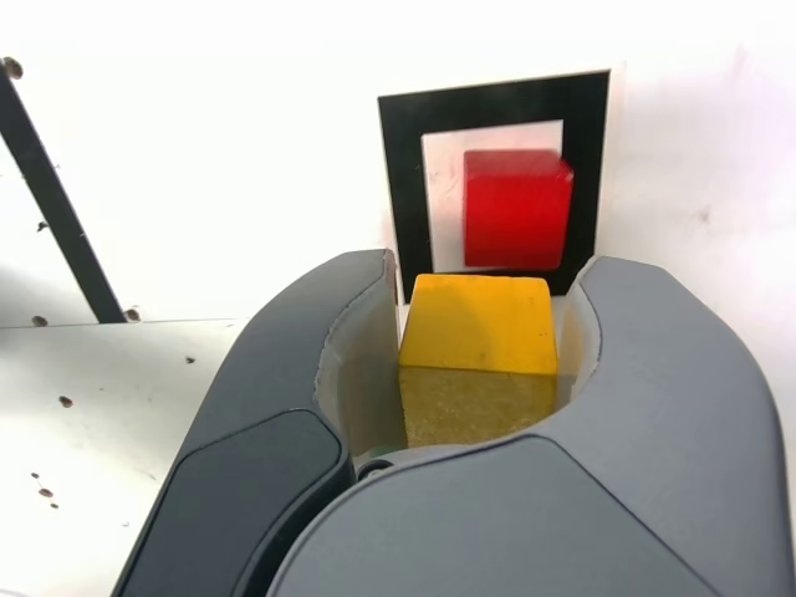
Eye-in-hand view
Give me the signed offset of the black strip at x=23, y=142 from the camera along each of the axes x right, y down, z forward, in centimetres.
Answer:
[-18.6, -7.9, 24.1]
